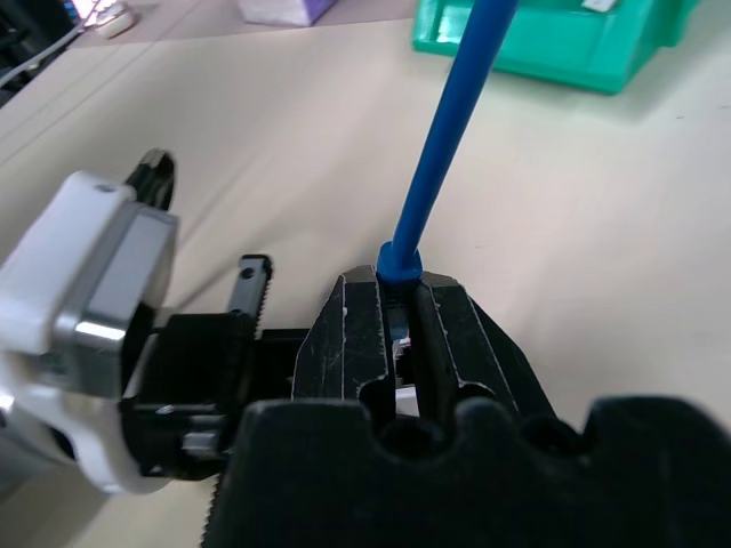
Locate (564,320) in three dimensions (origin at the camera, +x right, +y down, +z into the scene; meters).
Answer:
(0.075, 0.017, 0.164)

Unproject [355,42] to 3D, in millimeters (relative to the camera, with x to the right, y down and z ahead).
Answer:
(-3, -168, 326)

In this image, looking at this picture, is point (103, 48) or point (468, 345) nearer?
point (468, 345)

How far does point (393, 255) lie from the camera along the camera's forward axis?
99mm

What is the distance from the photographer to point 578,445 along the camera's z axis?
0.060 m

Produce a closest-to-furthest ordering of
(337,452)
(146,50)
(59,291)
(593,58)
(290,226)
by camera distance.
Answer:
(337,452), (59,291), (593,58), (290,226), (146,50)

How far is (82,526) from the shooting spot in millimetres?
185

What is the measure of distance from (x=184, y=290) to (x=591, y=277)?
0.636 feet

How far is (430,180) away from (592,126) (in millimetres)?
171

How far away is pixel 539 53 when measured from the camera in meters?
0.212

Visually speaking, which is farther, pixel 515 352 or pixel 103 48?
pixel 103 48

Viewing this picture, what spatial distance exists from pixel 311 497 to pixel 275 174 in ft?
0.790

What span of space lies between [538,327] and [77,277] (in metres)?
0.146

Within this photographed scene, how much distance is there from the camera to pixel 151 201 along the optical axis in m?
0.145

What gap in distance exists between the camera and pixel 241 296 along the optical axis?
0.174 metres

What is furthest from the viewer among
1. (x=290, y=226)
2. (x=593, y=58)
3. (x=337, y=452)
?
(x=290, y=226)

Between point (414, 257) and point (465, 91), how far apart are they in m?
0.038

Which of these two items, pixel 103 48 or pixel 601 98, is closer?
pixel 601 98

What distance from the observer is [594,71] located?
0.633 feet

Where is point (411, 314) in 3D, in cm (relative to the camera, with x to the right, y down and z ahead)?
(1.1, 0.9, 9.8)

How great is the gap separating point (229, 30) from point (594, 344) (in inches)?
16.88

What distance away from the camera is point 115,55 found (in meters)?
0.522

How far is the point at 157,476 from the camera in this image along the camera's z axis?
0.484 feet
